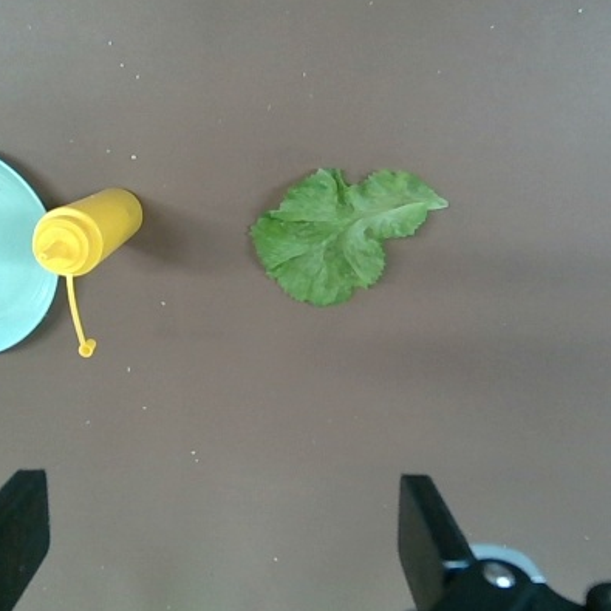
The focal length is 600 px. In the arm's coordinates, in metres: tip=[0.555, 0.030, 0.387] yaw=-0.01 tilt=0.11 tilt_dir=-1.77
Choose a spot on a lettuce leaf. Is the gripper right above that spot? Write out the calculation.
Lettuce leaf: at (317, 243)
Spot straight below the gripper: (260, 241)
Error right in the picture: about 0.051 m
Error up in the picture: about -0.002 m
Picture right, in the arm's axes = (cos(yaw), sin(yaw)) = (cos(-0.01), sin(-0.01)) = (1.000, -0.010)
Picture up, in the arm's axes = (-sin(yaw), cos(yaw)) = (0.010, 1.000)
Move = error right * picture right + error up * picture up = 0.051 * (1.000, -0.010) + (-0.002) * (0.010, 1.000) = (0.051, -0.003) m
Target = tip + move = (0.555, 0.030) + (0.051, -0.003) = (0.606, 0.027) m
Length of the move = sqrt(0.051^2 + (-0.003)^2) = 0.051 m
Lined up (within 0.02 m)? 0.051 >= 0.02, so no
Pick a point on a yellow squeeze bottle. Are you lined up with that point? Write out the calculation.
Yellow squeeze bottle: at (76, 235)
Spot straight below the gripper: (260, 241)
Error right in the picture: about -0.116 m
Error up in the picture: about 0.031 m
Picture right, in the arm's axes = (cos(yaw), sin(yaw)) = (cos(-0.01), sin(-0.01)) = (1.000, -0.010)
Picture up, in the arm's axes = (-sin(yaw), cos(yaw)) = (0.010, 1.000)
Move = error right * picture right + error up * picture up = -0.116 * (1.000, -0.010) + 0.031 * (0.010, 1.000) = (-0.116, 0.032) m
Target = tip + move = (0.555, 0.030) + (-0.116, 0.032) = (0.439, 0.062) m
Length of the move = sqrt((-0.116)^2 + 0.032^2) = 0.120 m
Lined up (within 0.02 m)? 0.120 >= 0.02, so no
